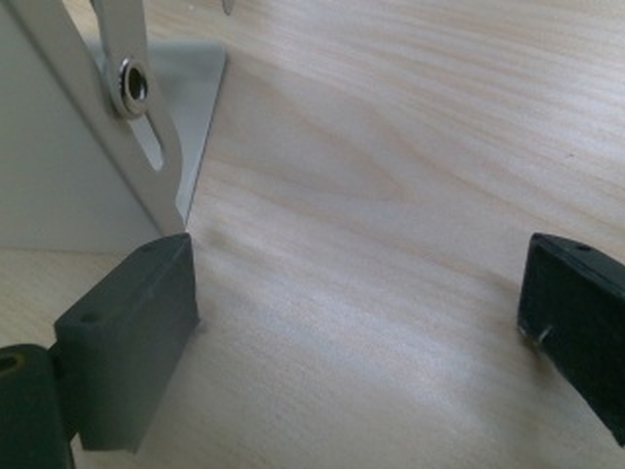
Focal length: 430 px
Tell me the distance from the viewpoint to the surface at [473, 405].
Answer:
Around 9.3 centimeters.
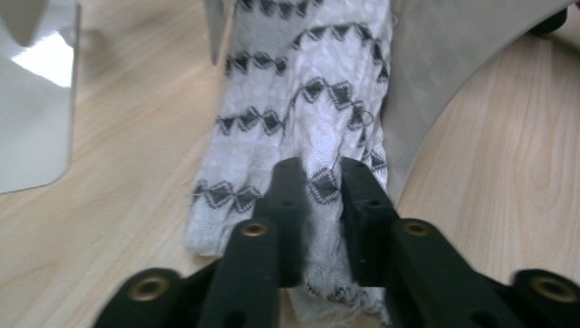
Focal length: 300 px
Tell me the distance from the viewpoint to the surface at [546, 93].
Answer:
Around 19.9 centimeters.
